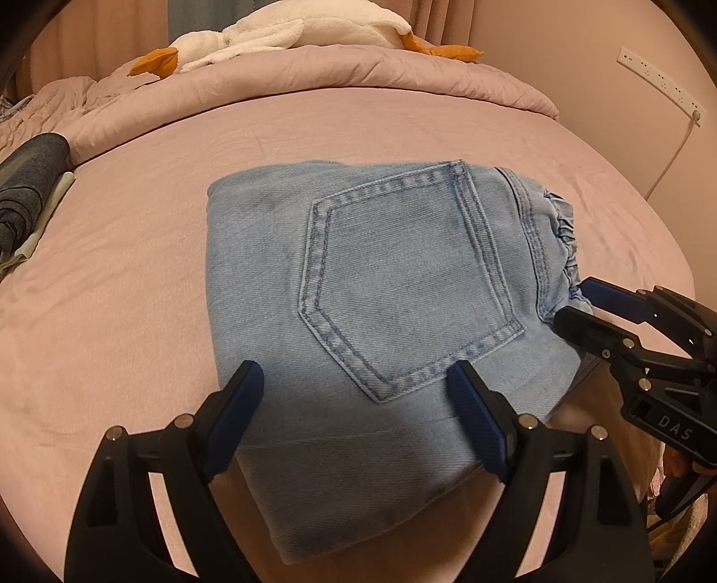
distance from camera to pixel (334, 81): 368 millimetres.
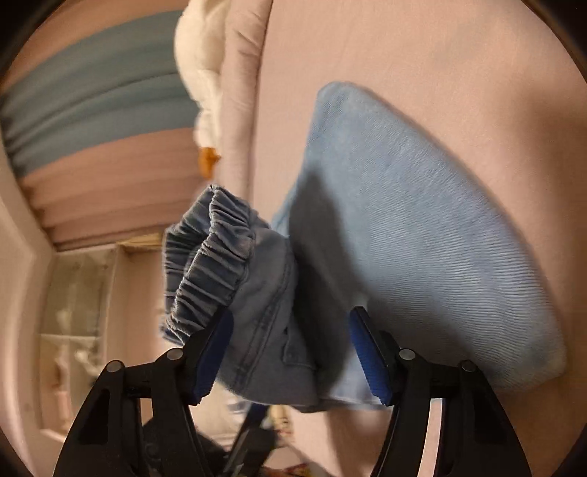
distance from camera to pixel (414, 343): 87 millimetres.
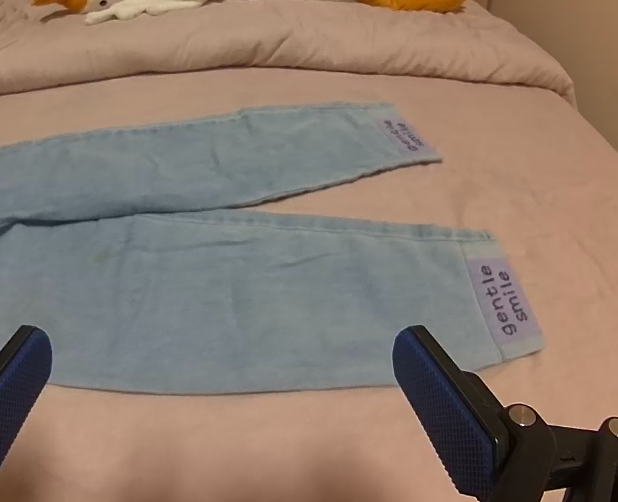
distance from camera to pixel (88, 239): 334 millimetres.
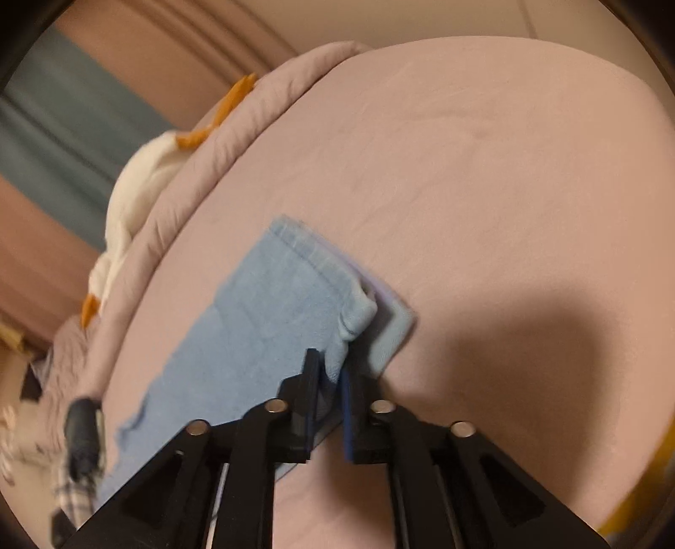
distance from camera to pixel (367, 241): 160 millimetres.
